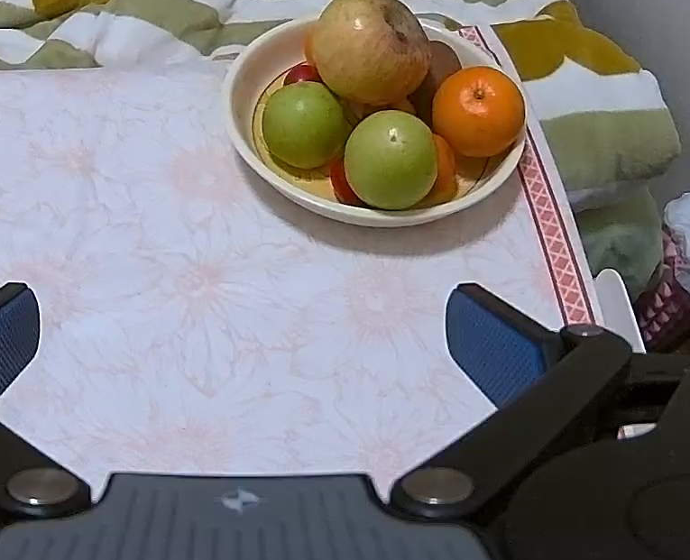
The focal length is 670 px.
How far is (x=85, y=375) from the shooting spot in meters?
0.33

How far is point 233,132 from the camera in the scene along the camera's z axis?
1.287ft

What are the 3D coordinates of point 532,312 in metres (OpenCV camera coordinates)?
(0.108, 0.022, 0.379)

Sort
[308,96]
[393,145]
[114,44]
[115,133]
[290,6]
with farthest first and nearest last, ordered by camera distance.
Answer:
[290,6] > [114,44] > [115,133] > [308,96] > [393,145]

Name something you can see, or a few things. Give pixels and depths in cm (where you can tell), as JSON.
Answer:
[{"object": "large yellow-red apple", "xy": [372, 44], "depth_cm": 36.8}, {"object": "cream bowl", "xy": [292, 182]}]

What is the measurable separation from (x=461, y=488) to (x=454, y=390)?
0.962 ft

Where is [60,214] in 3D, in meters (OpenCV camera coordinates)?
(-0.174, -0.037, 0.387)

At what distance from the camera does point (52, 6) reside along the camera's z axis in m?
0.77

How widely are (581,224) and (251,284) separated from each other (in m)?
0.45

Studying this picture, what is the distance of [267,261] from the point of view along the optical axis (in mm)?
385

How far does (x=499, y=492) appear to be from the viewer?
0.216 feet

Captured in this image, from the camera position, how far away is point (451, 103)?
396 millimetres

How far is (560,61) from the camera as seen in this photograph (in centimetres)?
64.3

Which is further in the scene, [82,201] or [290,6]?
[290,6]

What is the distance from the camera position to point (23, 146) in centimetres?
41.4

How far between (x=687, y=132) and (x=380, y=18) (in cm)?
71.1

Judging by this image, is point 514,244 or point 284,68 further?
point 284,68

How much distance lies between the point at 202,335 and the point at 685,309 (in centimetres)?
66.9
